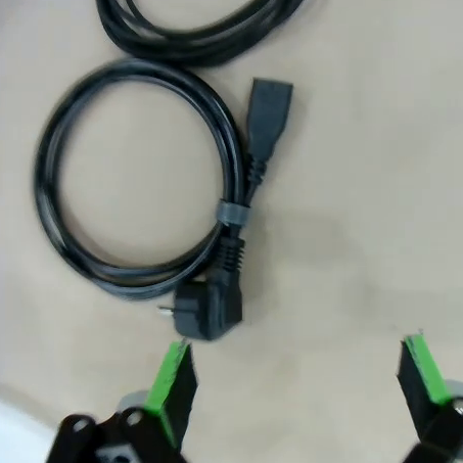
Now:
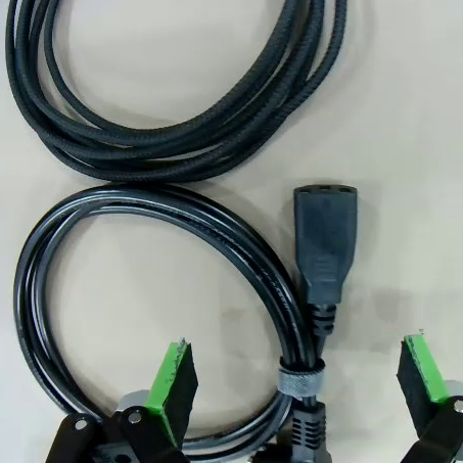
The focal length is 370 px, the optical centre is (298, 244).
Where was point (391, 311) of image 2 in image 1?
[307, 181]
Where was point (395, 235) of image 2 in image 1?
[317, 126]
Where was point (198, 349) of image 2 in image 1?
[164, 186]
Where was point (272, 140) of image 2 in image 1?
[250, 51]
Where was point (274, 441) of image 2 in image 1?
[199, 279]
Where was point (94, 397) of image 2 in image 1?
[70, 225]
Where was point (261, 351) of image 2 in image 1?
[208, 194]
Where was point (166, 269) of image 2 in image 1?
[159, 122]
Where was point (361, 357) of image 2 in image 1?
[279, 215]
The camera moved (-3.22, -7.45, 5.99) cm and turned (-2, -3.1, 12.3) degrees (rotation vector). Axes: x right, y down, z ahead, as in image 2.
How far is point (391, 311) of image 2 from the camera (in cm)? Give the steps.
In image 1: (307, 181)
Lens distortion: small
With the camera's turn undone = (307, 181) rotated by (2, 3.1, -12.3) degrees = (312, 165)
Shift in y = 165 - 311 = -146 px
Pixels from centre = 165 - 244 = -79 px
Depth = (focal length * move down - pixels from centre * move ahead) / shift = (370 * (-7.45) - (-79) * 5.99) / (-146) = (-2756.5 - (-473.21)) / (-146) = -2283.29 / (-146) = 15.6 cm
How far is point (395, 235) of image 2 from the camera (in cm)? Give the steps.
In image 1: (317, 126)
Lens distortion: small
With the camera's turn undone = (317, 126) rotated by (2, 3.1, -12.3) degrees = (310, 108)
Shift in y = 108 - 235 = -127 px
Pixels from centre = 108 - 244 = -136 px
Depth = (focal length * move down - pixels from centre * move ahead) / shift = (370 * (-7.45) - (-136) * 5.99) / (-127) = (-2756.5 - (-814.64)) / (-127) = -1941.86 / (-127) = 15.3 cm
